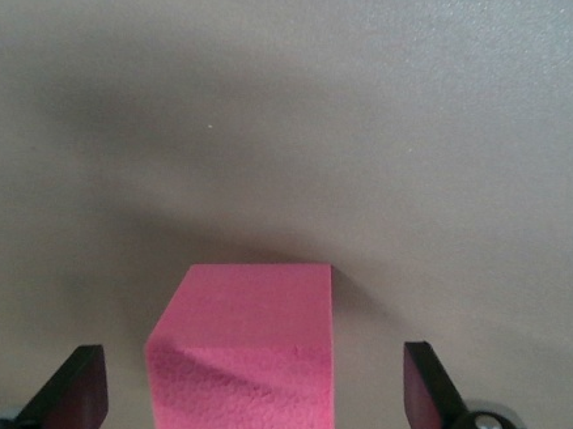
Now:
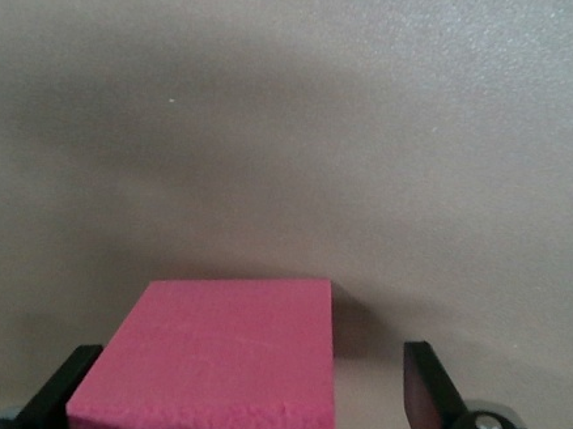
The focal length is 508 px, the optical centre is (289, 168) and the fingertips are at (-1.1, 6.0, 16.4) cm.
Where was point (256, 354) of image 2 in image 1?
[276, 316]
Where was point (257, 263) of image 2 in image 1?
[266, 240]
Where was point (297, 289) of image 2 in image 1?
[304, 272]
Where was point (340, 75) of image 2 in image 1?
[340, 81]
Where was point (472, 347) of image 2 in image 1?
[461, 326]
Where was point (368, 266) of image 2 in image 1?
[364, 249]
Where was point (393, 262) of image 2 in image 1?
[384, 247]
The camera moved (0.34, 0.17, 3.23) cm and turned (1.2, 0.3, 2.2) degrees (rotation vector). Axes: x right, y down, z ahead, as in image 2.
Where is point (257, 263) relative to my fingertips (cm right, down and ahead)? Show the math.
In image 1: (266, 240)
Lens distortion: small
Corrected for the turn = (266, 240) rotated by (-1.2, -0.3, -2.2) degrees = (266, 252)
Shift in y = 252 - 263 = -11 px
Pixels from centre = 252 - 168 = 84 px
Depth = (focal length * move down - pixels from centre * move ahead) / shift = (508 * 0.17 - 84 * 3.23) / (-11) = (86.36 - 271.32) / (-11) = -184.96 / (-11) = 16.8 cm
Right of the camera = (x - centre x) * depth / focal length = (257 - 289) * 16.8 / 508 = -1.1 cm
Down from the camera = (y - centre y) * depth / focal length = (263 - 168) * 16.8 / 508 = 3.1 cm
Offset = (right, down, depth) - fingertips = (-1.1, 3.1, 16.8) - (-1.1, 6.0, 16.4) = (0.0, -2.9, 0.4) cm
If I closed now, would that point be between the fingertips? no
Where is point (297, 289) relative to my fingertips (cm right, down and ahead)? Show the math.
In image 1: (304, 272)
Lens distortion: small
Corrected for the turn = (304, 272) rotated by (-1.2, -0.3, -2.2) degrees = (306, 283)
Shift in x = 306 - 297 = 9 px, too small to triangulate
Depth by eye ≈ 15.3 cm
Right of the camera = (x - centre x) * depth / focal length = (297 - 289) * 15.3 / 508 = 0.2 cm
Down from the camera = (y - centre y) * depth / focal length = (289 - 168) * 15.3 / 508 = 3.6 cm
Offset = (right, down, depth) - fingertips = (0.2, 3.6, 15.3) - (-1.1, 6.0, 16.4) = (1.3, -2.4, -1.1) cm
If I closed now, would that point be between the fingertips? no
